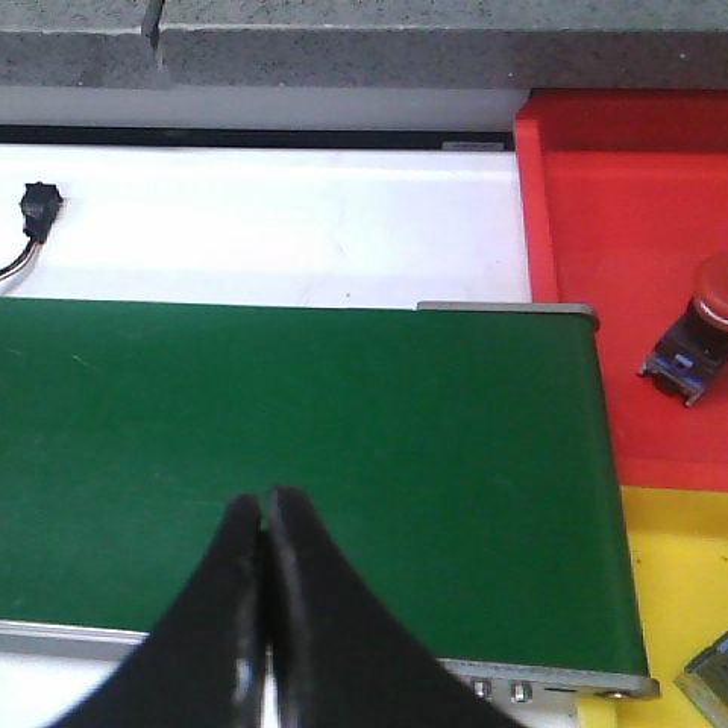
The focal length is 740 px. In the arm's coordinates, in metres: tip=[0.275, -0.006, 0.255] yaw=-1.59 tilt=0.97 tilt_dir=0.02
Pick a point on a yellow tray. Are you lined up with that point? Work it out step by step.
Yellow tray: at (687, 534)
Where the gripper would land if lowered vertically: (315, 725)
Offset right in the picture ~ 0.170 m
Offset up in the picture ~ 0.082 m
Picture right, in the arm's axes = (cos(yaw), sin(yaw)) = (cos(-1.59), sin(-1.59)) = (-0.019, -1.000)
Picture up, in the arm's axes = (-sin(yaw), cos(yaw)) = (1.000, -0.019)
Move = offset right * picture right + offset up * picture up = 0.170 * (-0.019, -1.000) + 0.082 * (1.000, -0.019) = (0.079, -0.172) m
New position = tip + move = (0.275, -0.006) + (0.079, -0.172) = (0.354, -0.178) m
Length of the move = sqrt(0.079**2 + (-0.172)**2) = 0.189 m
Lined up (within 0.02 m)? 0.189 >= 0.02, so no
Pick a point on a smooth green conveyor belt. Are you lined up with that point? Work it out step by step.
Smooth green conveyor belt: at (0, 458)
Where the gripper would land if lowered vertically: (315, 725)
Offset right in the picture ~ -0.127 m
Offset up in the picture ~ 0.104 m
Picture right, in the arm's axes = (cos(yaw), sin(yaw)) = (cos(-1.59), sin(-1.59)) = (-0.019, -1.000)
Picture up, in the arm's axes = (-sin(yaw), cos(yaw)) = (1.000, -0.019)
Move = offset right * picture right + offset up * picture up = -0.127 * (-0.019, -1.000) + 0.104 * (1.000, -0.019) = (0.106, 0.125) m
New position = tip + move = (0.275, -0.006) + (0.106, 0.125) = (0.381, 0.119) m
Length of the move = sqrt(0.106**2 + 0.125**2) = 0.164 m
Lined up (within 0.02 m)? 0.164 >= 0.02, so no
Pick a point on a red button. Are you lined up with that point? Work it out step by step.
Red button: at (722, 281)
Where the gripper would land if lowered vertically: (315, 725)
Offset right in the picture ~ 0.185 m
Offset up in the picture ~ 0.166 m
Picture right, in the arm's axes = (cos(yaw), sin(yaw)) = (cos(-1.59), sin(-1.59)) = (-0.019, -1.000)
Picture up, in the arm's axes = (-sin(yaw), cos(yaw)) = (1.000, -0.019)
Move = offset right * picture right + offset up * picture up = 0.185 * (-0.019, -1.000) + 0.166 * (1.000, -0.019) = (0.162, -0.188) m
New position = tip + move = (0.275, -0.006) + (0.162, -0.188) = (0.437, -0.194) m
Length of the move = sqrt(0.162**2 + (-0.188)**2) = 0.248 m
Lined up (within 0.02 m)? 0.248 >= 0.02, so no
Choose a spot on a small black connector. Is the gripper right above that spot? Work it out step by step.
Small black connector: at (41, 203)
Where the gripper would land if lowered vertically: (315, 725)
Offset right in the picture ~ -0.155 m
Offset up in the picture ~ 0.303 m
Picture right, in the arm's axes = (cos(yaw), sin(yaw)) = (cos(-1.59), sin(-1.59)) = (-0.019, -1.000)
Picture up, in the arm's axes = (-sin(yaw), cos(yaw)) = (1.000, -0.019)
Move = offset right * picture right + offset up * picture up = -0.155 * (-0.019, -1.000) + 0.303 * (1.000, -0.019) = (0.306, 0.149) m
New position = tip + move = (0.275, -0.006) + (0.306, 0.149) = (0.581, 0.143) m
Length of the move = sqrt(0.306**2 + 0.149**2) = 0.340 m
Lined up (within 0.02 m)? 0.340 >= 0.02, so no
